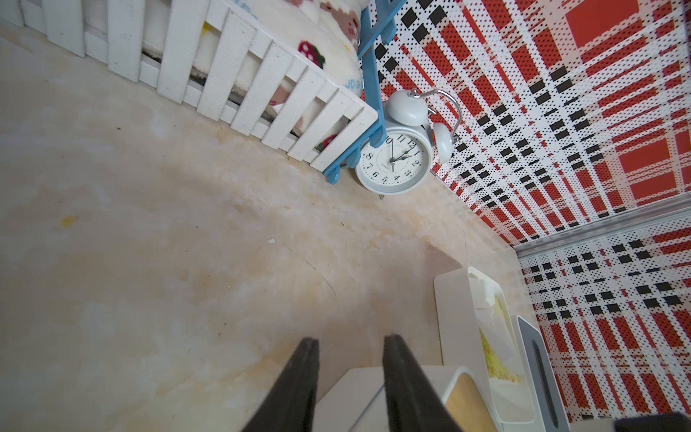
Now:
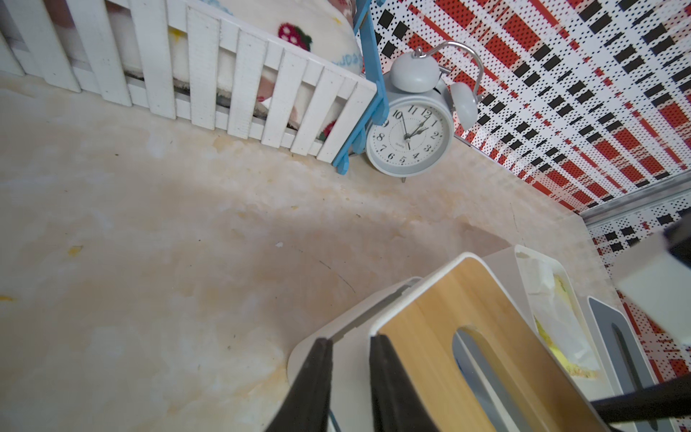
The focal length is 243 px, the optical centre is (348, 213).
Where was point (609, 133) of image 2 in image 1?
[541, 184]
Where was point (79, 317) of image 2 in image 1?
[69, 290]
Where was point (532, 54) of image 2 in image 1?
[493, 109]
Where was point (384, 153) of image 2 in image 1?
[369, 171]
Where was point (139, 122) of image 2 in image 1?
[144, 100]
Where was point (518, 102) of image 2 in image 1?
[478, 146]
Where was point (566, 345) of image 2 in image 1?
[501, 352]
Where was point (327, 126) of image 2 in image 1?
[327, 138]
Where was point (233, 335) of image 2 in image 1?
[223, 323]
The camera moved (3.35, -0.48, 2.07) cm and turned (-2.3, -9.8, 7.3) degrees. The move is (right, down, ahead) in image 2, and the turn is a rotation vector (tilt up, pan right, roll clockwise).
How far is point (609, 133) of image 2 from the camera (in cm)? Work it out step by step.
In image 1: (541, 184)
Lens distortion: small
Corrected for the turn = (541, 184) rotated by (2.3, 9.8, -7.3) degrees = (615, 136)
Disparity in x = 615 − 609 = 6 px, too small to triangulate
Depth ≈ 52.1 cm
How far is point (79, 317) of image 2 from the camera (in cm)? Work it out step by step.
In image 1: (69, 290)
Lens distortion: small
Corrected for the turn = (69, 290) rotated by (2.3, 9.8, -7.3) degrees = (162, 296)
Disparity in x = 162 − 79 = 83 px
Pixels from centre = 162 − 348 = -186 px
Depth = (focal length × move right − pixels from centre × move ahead) ÷ disparity = (243 × 3.35 − (-186) × 2.07) ÷ 83 = (814.05 − (-385.02)) ÷ 83 = 1199.07 ÷ 83 = 14.4 cm
